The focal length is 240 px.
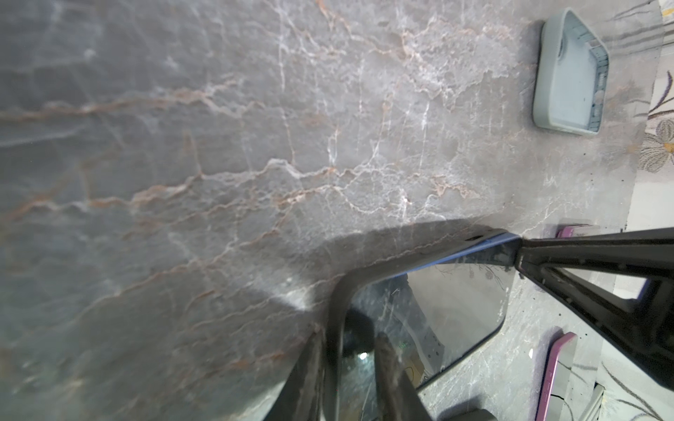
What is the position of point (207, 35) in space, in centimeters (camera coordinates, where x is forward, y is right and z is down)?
(6.5, -3.8, -4.5)

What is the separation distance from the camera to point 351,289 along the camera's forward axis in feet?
0.30

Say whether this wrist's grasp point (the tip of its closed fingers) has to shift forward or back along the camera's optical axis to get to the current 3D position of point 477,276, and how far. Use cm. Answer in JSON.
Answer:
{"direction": "forward", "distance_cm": 4.9}

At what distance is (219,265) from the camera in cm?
7.4

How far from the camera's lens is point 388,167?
10.7cm

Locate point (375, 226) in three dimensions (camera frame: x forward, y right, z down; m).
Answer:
(0.108, 0.014, 0.008)

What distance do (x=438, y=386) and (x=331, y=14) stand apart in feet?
0.66

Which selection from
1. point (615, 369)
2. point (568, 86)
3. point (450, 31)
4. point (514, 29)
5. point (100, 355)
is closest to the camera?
point (100, 355)

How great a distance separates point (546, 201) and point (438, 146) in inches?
6.63

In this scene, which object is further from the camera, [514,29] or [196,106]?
[514,29]

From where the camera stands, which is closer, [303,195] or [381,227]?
[303,195]

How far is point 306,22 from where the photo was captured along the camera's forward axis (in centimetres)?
8.0

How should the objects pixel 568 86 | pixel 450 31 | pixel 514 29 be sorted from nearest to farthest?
pixel 450 31 < pixel 514 29 < pixel 568 86

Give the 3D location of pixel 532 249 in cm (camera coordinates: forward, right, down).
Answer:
(15.4, 12.3, 2.6)

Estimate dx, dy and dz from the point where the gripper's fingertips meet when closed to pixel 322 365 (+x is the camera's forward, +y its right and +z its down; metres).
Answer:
(-0.005, -0.008, 0.005)

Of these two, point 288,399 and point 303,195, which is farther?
point 303,195

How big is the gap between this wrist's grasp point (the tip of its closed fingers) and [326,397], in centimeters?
2.3

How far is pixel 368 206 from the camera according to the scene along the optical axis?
0.341ft

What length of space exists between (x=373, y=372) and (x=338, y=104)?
0.11m

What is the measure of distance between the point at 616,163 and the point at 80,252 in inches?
22.52

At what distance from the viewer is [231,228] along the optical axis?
75mm

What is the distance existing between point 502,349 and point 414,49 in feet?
0.77

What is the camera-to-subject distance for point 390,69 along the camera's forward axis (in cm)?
10.1

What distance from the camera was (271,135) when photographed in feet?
0.26

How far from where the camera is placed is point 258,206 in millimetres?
79

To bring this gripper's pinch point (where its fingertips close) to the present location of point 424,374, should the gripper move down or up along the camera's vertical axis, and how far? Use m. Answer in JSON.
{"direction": "down", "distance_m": 0.036}
